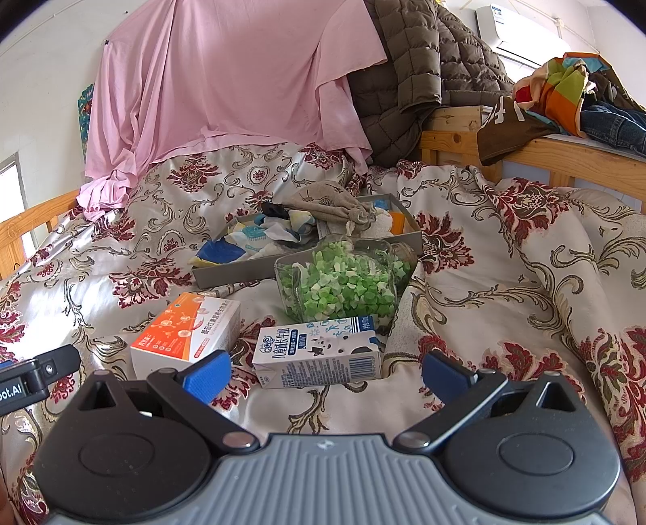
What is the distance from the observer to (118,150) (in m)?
0.933

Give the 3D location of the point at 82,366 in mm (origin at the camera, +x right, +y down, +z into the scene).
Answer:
(-260, 91, 229)

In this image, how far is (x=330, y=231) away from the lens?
43.3 cm

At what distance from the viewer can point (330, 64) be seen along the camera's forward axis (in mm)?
797

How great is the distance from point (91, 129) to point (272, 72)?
2.694ft

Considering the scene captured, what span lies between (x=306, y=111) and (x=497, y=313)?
1053 millimetres

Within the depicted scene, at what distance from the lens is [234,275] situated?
0.436 m

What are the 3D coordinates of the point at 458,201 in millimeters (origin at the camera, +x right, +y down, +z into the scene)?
(218, -132, 454)

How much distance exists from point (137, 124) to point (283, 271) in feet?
3.580

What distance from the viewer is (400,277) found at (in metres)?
0.338

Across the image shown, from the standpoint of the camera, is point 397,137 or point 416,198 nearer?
point 416,198

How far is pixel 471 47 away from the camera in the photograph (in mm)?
683

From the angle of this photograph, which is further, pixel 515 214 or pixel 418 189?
pixel 418 189

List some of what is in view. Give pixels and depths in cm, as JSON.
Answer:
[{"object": "orange-and-white box", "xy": [186, 333], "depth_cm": 26.4}, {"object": "beige drawstring pouch", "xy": [331, 206], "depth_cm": 44.1}, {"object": "milk carton", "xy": [319, 353], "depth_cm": 25.4}, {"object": "grey tray", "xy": [226, 275], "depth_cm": 43.7}]

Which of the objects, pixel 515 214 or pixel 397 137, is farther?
pixel 397 137

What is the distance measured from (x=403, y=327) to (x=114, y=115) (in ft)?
4.505

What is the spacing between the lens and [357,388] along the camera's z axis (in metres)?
0.241

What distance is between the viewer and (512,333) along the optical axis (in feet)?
0.823
